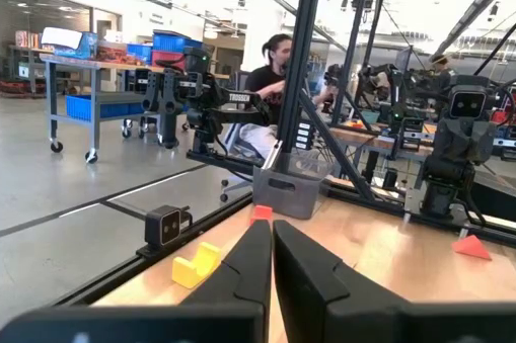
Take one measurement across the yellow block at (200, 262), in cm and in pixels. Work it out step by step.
Real size ~ 6.5 cm
Opposite edges: (173, 278), (219, 252)
Apparent size = sqrt((219 - 173)**2 + (278 - 252)**2) = 53 px
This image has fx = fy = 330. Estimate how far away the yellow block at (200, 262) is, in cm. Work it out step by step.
Distance = focal length * real size / apparent size = 330 * 6.5 / 53 = 40.5 cm
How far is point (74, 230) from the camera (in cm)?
214.3
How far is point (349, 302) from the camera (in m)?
0.058
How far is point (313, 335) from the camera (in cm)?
7.3
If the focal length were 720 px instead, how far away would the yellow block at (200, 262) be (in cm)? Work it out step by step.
Distance = focal length * real size / apparent size = 720 * 6.5 / 53 = 88.3 cm
